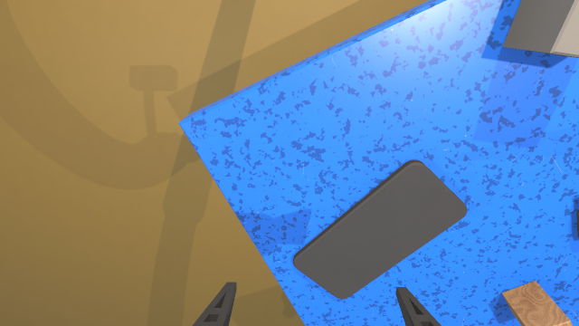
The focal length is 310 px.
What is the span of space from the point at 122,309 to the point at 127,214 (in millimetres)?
669

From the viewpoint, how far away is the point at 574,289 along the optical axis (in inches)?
11.28

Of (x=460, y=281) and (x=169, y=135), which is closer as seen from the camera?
(x=460, y=281)

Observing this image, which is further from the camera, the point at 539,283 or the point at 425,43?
the point at 539,283

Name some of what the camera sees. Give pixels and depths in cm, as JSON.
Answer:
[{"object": "block", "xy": [535, 306], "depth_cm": 26.7}, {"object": "phone", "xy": [380, 230], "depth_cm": 26.0}]

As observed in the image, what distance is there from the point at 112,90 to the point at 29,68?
12.58 inches

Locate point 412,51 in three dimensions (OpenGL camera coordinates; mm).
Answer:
(83, 75, -207)

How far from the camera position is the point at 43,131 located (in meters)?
1.29

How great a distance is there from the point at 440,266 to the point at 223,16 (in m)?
1.06

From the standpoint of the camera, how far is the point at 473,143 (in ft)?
0.76

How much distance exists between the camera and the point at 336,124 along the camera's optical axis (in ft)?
0.76

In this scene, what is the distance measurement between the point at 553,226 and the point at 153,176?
136.9 centimetres

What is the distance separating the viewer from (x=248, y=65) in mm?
1133

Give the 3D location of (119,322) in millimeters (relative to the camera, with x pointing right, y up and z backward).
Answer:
(-983, -925, -1777)

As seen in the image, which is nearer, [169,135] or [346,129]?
[346,129]

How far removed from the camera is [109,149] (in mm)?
1309

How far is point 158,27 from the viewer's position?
3.589 feet

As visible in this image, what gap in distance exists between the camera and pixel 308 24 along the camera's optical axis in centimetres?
106.5
